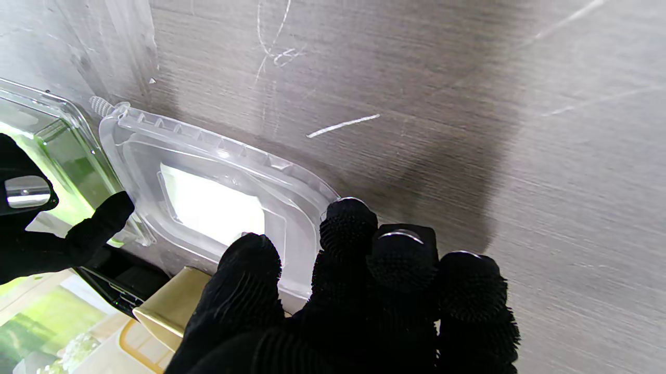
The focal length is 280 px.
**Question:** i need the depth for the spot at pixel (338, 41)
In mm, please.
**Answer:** Depth: 93 millimeters.

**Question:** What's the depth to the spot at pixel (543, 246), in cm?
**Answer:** 10.9 centimeters or so.

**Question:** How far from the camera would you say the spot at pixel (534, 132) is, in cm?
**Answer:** The camera is 8.6 centimeters from the spot at pixel (534, 132).

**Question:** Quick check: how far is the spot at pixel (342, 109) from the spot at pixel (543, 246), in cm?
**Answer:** It's about 9.4 centimeters.

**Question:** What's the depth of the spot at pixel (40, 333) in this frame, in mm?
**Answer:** Close to 531 millimeters.

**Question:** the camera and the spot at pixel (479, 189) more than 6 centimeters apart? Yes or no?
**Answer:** yes

